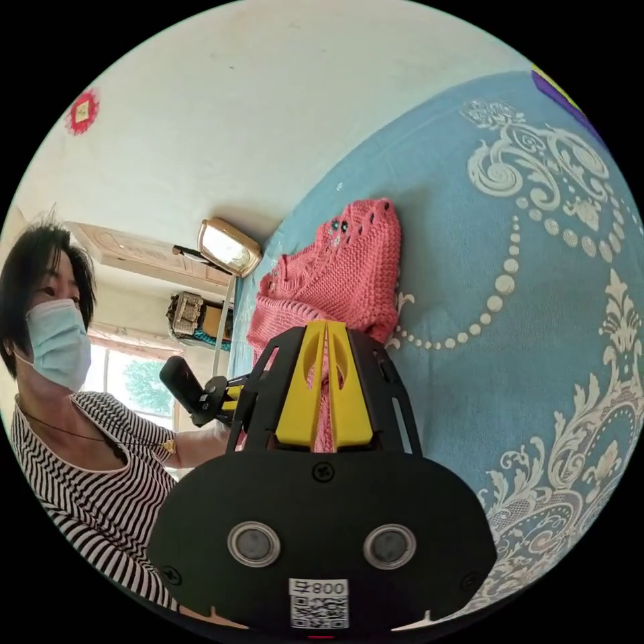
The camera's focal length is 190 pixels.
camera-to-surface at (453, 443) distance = 140 millimeters.
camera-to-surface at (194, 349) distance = 2639 millimeters.
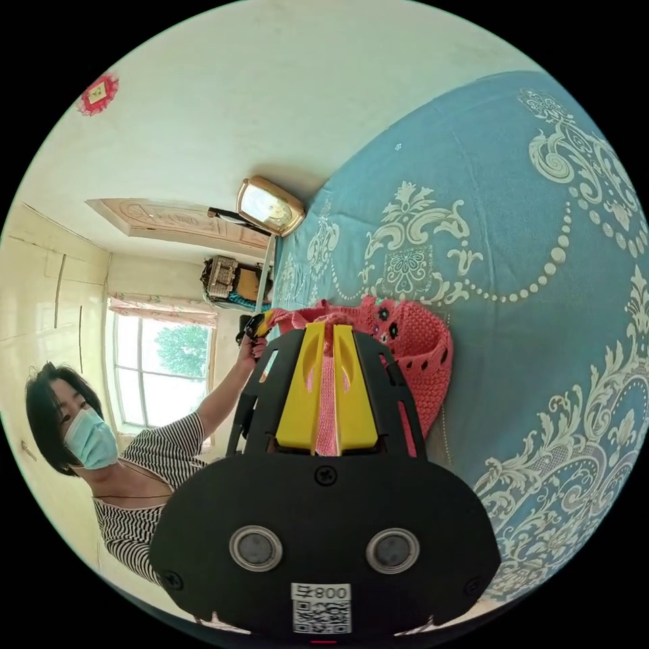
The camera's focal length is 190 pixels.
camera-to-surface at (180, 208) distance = 1062 millimeters.
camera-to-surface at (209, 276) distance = 2126 millimeters.
